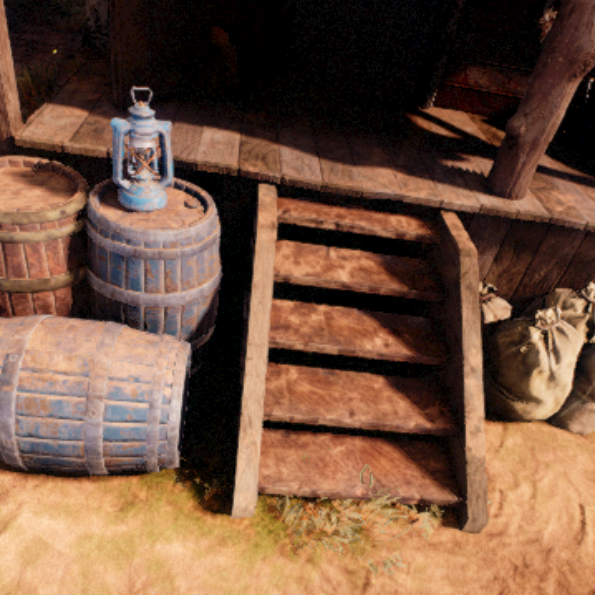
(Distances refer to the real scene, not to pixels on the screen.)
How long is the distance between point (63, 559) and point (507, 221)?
3.22 meters

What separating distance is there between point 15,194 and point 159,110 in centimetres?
148

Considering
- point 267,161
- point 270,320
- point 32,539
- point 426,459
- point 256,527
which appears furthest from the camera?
point 267,161

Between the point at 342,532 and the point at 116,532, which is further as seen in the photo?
the point at 342,532

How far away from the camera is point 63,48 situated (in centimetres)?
765

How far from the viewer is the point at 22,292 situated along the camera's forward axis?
2.51 meters

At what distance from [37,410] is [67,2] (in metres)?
9.32

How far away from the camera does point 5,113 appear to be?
10.2 feet

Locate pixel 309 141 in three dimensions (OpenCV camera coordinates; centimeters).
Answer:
(8, -103, 382)

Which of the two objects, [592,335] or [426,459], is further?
[592,335]

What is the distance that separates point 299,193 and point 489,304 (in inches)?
57.5

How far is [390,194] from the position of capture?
11.0 feet

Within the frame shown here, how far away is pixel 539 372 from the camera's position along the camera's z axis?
10.3ft

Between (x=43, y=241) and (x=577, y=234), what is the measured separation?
328 cm

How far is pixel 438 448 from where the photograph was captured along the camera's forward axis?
281 cm

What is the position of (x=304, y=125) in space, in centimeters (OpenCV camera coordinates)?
(4, -122, 408)

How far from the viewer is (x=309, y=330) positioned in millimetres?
2937

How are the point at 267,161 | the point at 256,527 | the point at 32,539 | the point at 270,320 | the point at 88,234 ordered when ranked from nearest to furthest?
the point at 32,539 < the point at 256,527 < the point at 88,234 < the point at 270,320 < the point at 267,161

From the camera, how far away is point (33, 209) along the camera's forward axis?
2411mm

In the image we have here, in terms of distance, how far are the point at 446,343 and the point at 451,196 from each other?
986 mm

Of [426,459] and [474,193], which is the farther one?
[474,193]

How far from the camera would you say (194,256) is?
102 inches

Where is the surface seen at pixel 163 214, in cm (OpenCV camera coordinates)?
(-66, -38, 265)
